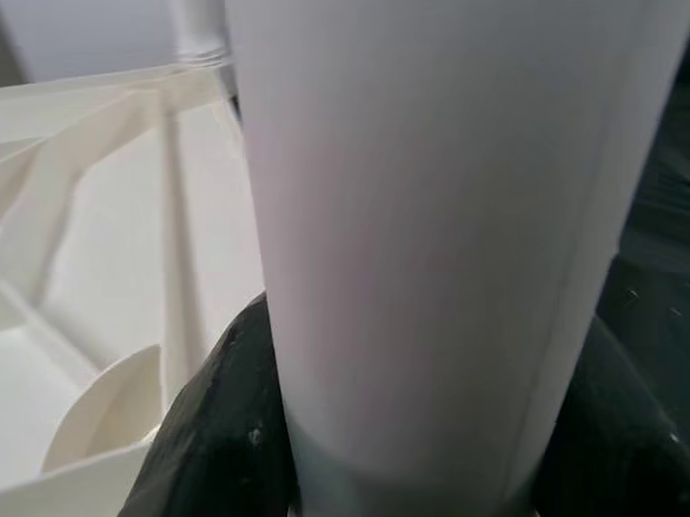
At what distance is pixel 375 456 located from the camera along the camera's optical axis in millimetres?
56

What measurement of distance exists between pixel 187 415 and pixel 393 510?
0.028 m

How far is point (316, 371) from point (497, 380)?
0.80 inches

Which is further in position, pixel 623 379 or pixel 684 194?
pixel 684 194

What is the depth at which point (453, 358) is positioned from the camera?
0.051m

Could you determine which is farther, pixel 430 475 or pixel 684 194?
pixel 684 194

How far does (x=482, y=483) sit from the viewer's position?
5.7 cm

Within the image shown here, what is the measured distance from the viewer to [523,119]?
0.048m

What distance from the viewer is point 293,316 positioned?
0.054 meters

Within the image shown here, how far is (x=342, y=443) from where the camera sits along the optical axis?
5.7 centimetres

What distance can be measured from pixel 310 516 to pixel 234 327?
0.028 meters

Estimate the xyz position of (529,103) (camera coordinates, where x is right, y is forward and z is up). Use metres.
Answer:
(0.019, 0.047, 0.016)

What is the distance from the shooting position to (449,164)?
0.050 metres

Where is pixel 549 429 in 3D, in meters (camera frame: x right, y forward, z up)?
(0.025, 0.058, -0.021)

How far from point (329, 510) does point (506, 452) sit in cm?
2.4

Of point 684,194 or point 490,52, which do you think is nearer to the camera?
point 490,52

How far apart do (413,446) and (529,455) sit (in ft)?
0.050

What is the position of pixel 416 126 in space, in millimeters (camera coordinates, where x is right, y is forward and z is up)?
(7, 49, 14)

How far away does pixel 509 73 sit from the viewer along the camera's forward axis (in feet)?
0.152

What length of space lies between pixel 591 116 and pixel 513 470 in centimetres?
4.2

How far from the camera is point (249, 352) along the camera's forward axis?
0.064 m
